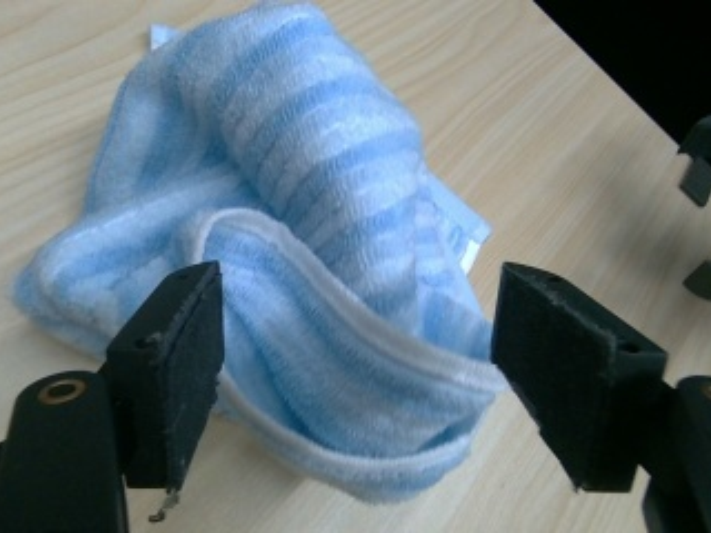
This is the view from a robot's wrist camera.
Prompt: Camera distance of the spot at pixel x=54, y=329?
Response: 147 mm

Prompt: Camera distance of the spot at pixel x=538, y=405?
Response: 90 mm

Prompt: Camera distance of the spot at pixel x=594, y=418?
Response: 74 mm

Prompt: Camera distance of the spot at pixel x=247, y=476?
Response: 163 mm

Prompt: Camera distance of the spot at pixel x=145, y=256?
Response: 137 mm

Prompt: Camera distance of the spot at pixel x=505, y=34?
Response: 345 mm

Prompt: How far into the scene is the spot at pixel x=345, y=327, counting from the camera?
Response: 123 mm

